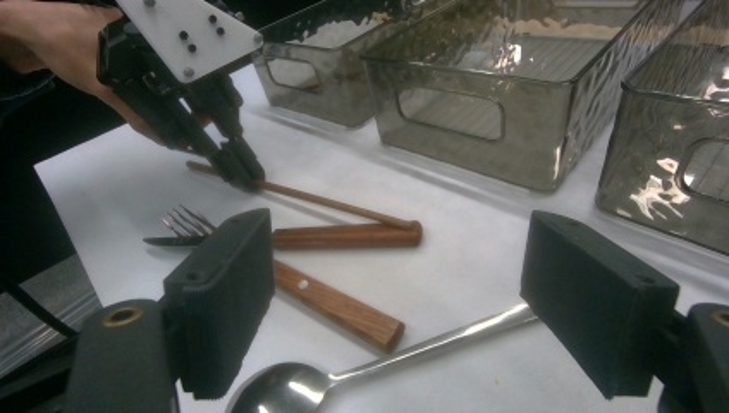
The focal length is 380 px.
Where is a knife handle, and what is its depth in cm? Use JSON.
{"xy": [375, 327], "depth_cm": 18.3}
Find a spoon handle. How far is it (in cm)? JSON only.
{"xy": [518, 315], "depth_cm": 18.3}
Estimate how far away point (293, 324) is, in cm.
20.6
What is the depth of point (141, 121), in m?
0.255
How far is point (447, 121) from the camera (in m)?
0.322
